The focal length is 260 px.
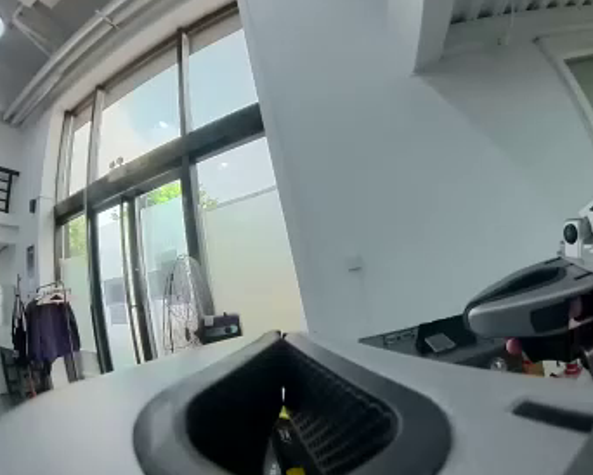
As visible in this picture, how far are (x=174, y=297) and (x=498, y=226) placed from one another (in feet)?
8.430

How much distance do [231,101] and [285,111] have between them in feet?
2.814

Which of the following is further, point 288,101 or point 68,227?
point 68,227

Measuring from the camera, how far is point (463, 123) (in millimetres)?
1450

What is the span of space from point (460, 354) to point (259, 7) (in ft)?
9.703

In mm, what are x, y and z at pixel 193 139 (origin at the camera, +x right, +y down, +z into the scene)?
(-993, -939, 2297)

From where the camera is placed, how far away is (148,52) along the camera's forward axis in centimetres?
274.6

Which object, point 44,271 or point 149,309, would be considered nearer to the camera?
point 149,309

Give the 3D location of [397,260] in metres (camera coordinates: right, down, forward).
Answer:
(0.605, 0.146, 1.535)

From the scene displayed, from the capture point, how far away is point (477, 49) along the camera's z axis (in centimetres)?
141.2

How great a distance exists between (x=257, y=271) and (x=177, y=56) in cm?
273.4

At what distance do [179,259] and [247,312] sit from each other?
30.28 inches

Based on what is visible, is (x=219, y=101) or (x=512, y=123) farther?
(x=219, y=101)

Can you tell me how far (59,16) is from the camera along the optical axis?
206.1 centimetres

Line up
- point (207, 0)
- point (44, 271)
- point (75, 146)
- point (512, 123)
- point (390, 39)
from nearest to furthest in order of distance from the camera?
1. point (512, 123)
2. point (390, 39)
3. point (207, 0)
4. point (44, 271)
5. point (75, 146)

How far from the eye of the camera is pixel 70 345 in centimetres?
235.5

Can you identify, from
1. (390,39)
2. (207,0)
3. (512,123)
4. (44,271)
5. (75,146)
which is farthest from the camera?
(75,146)

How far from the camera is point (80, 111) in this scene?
10.507 ft

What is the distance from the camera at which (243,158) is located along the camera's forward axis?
224.6 centimetres

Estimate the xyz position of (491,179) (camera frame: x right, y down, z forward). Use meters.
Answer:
(1.199, -0.325, 1.395)

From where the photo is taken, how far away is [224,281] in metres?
2.184

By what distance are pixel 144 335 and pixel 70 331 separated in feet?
3.527

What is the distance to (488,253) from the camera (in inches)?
54.61
